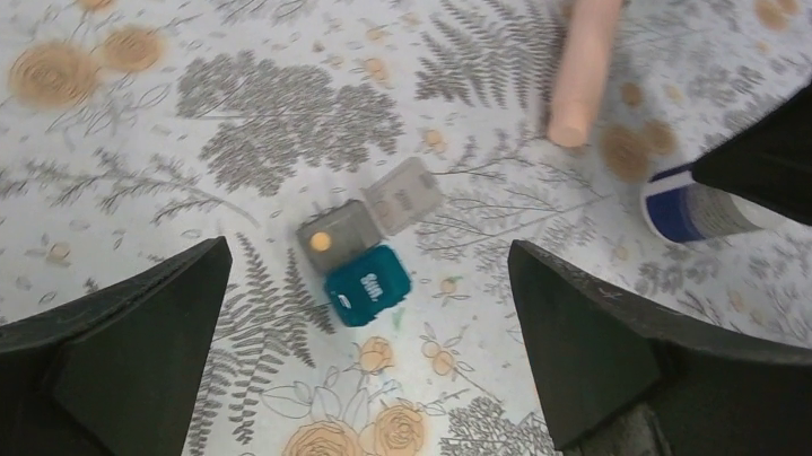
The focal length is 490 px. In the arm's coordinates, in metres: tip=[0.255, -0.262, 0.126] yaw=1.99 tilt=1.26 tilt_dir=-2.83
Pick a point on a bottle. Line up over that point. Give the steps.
Bottle: at (692, 212)
Spot straight below the gripper: (300, 303)
Gap right in the image ≈ 0.235 m
Gap up in the image ≈ 0.061 m
Image right, in the arm's axes = (cos(yaw), sin(yaw)) = (cos(1.99), sin(1.99)) = (-0.407, 0.913)
Image up, in the arm's axes = (-sin(yaw), cos(yaw)) = (-0.913, -0.407)
Move = gap right × image right + gap up × image up = 0.235 × (-0.407, 0.913) + 0.061 × (-0.913, -0.407) = (-0.151, 0.190) m
New position = tip + move = (0.255, -0.262) + (-0.151, 0.190) = (0.104, -0.072) m
Length of the move = √((-0.151)² + 0.190²) = 0.243 m
Already lined up (within 0.02 m)? 0.243 ≥ 0.02, so no
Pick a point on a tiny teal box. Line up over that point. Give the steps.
Tiny teal box: at (366, 287)
Spot straight below the gripper: (300, 303)
Gap right in the image ≈ 0.028 m
Gap up in the image ≈ 0.006 m
Image right, in the arm's axes = (cos(yaw), sin(yaw)) = (cos(1.99), sin(1.99)) = (-0.407, 0.913)
Image up, in the arm's axes = (-sin(yaw), cos(yaw)) = (-0.913, -0.407)
Move = gap right × image right + gap up × image up = 0.028 × (-0.407, 0.913) + 0.006 × (-0.913, -0.407) = (-0.017, 0.023) m
New position = tip + move = (0.255, -0.262) + (-0.017, 0.023) = (0.238, -0.239) m
Length of the move = √((-0.017)² + 0.023²) = 0.029 m
Already lined up (within 0.02 m)? 0.029 ≥ 0.02, so no
